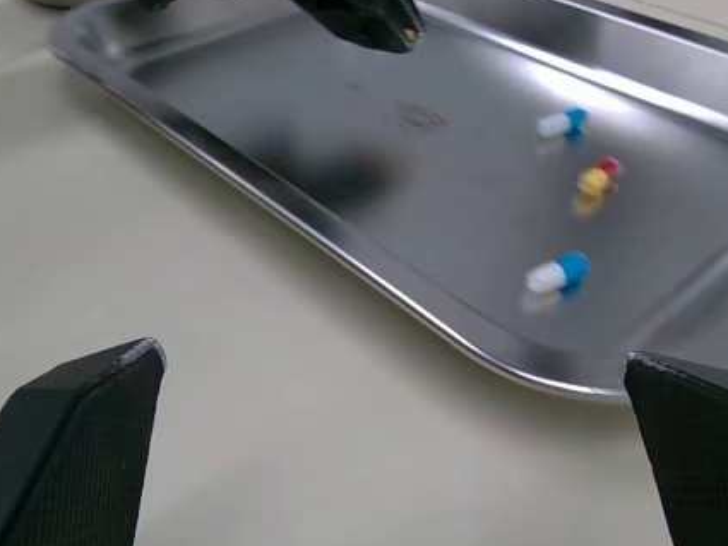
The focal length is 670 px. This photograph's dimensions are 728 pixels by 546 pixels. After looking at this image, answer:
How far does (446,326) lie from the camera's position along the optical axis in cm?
16.9

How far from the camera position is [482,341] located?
6.48 inches

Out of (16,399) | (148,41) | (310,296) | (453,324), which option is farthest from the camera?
(148,41)

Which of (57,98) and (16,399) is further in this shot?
(57,98)

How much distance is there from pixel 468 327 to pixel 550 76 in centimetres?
19.2

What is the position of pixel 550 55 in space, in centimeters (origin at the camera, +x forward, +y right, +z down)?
(33.3, 9.0, -10.5)

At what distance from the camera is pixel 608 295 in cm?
20.4

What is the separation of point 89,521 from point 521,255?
0.562 feet

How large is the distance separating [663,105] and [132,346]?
271 mm

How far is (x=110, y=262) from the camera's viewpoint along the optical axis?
0.214 m

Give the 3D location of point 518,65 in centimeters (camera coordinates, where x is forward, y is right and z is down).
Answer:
(32.5, 7.3, -9.8)

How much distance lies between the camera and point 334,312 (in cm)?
19.6

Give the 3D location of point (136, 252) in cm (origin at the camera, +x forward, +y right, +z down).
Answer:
(21.8, -7.5, -0.7)

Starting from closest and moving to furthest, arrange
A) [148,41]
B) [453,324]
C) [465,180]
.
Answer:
[453,324], [465,180], [148,41]

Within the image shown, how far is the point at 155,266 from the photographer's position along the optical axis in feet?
0.696

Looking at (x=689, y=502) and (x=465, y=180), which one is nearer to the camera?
(x=689, y=502)

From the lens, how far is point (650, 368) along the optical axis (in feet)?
0.316

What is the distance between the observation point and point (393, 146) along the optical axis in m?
0.270

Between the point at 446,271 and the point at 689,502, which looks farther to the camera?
the point at 446,271

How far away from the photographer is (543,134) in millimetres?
274

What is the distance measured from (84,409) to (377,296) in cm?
13.6

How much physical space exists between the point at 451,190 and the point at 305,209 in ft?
0.206

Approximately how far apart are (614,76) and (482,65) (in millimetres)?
60
